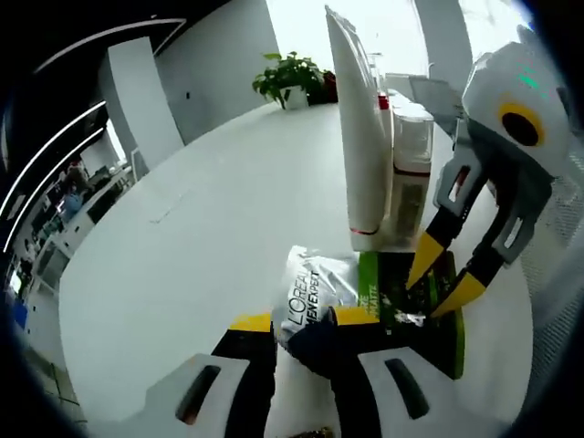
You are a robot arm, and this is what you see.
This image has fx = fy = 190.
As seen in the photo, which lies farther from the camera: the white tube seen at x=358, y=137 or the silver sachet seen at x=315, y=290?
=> The silver sachet
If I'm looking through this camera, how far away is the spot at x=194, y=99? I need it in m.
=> 2.377 meters
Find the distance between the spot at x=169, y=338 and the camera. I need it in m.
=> 0.137 meters
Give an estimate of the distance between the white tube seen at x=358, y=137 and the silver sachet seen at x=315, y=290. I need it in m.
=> 0.123 meters
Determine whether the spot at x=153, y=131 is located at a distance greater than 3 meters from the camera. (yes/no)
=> No
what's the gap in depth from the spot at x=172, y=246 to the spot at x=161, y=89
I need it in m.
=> 1.530 meters
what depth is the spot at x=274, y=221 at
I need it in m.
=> 0.240 meters
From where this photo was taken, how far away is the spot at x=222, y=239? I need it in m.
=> 0.236 meters
